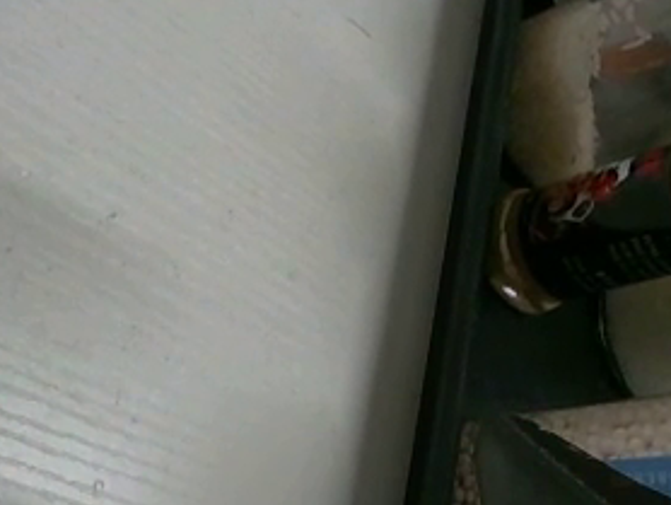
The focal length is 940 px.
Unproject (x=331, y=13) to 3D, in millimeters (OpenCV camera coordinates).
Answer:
(-2, -70, 287)

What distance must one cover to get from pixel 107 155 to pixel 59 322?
0.139 feet

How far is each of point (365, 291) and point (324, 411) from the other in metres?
0.039

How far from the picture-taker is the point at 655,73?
0.977ft

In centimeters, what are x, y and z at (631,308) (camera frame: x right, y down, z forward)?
(10.3, 2.0, 34.1)

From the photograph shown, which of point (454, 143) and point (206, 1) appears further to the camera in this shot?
point (454, 143)

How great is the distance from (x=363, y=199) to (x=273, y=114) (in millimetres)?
38

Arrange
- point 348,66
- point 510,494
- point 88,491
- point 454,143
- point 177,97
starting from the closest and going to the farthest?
point 510,494 < point 88,491 < point 177,97 < point 348,66 < point 454,143

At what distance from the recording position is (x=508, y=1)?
1.039 ft

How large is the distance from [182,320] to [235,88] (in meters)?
0.067

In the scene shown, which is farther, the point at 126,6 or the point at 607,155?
the point at 607,155

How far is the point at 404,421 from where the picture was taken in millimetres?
267

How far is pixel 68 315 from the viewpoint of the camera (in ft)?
0.652

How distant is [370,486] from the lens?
252 mm

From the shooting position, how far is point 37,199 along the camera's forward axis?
200 mm

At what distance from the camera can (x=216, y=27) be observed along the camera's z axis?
0.251 metres

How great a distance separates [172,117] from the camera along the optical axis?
0.233m

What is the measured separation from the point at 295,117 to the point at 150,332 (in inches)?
3.22

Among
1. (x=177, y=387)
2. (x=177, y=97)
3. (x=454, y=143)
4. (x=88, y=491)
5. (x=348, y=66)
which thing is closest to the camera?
(x=88, y=491)

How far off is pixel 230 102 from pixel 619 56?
0.415 ft

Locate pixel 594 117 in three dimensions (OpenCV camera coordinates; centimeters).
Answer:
(8.1, -4.2, 31.1)

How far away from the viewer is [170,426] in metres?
0.211

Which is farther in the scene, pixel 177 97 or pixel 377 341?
pixel 377 341
